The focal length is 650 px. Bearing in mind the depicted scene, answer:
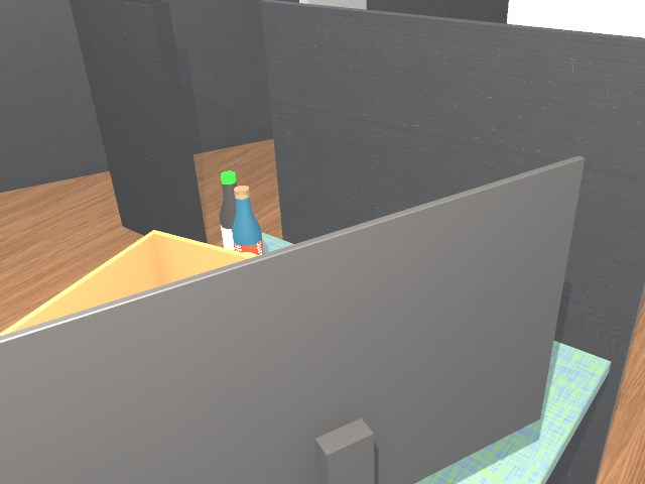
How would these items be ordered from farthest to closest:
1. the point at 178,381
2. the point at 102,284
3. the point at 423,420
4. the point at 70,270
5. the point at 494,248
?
the point at 70,270 > the point at 102,284 > the point at 423,420 > the point at 494,248 > the point at 178,381

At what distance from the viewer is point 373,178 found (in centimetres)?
141.0

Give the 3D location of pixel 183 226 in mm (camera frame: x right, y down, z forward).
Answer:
(-561, -63, 2618)

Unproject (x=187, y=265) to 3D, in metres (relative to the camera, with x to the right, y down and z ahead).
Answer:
(-0.264, 0.046, 1.266)

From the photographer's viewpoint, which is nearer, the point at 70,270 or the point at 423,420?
the point at 423,420

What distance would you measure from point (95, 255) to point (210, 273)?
7.804 ft

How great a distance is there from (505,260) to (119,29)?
2040 mm

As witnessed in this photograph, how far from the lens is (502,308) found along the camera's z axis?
716 mm

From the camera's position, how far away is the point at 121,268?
3.966ft

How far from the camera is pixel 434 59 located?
1193mm

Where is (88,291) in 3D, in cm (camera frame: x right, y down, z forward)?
(-41.6, 8.9, 114.7)

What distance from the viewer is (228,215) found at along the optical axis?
1370 mm

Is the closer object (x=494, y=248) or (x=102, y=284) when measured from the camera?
(x=494, y=248)

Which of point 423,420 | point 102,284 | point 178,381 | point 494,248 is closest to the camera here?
point 178,381

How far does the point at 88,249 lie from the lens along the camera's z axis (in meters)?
2.775

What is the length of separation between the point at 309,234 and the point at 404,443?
923 mm

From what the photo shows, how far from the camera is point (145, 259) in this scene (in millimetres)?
1263

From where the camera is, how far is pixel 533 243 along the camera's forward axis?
27.29 inches

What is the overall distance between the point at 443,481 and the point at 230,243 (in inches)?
27.12

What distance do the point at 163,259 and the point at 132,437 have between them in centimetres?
77.6

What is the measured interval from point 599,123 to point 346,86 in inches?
20.21

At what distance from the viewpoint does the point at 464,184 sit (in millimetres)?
1270
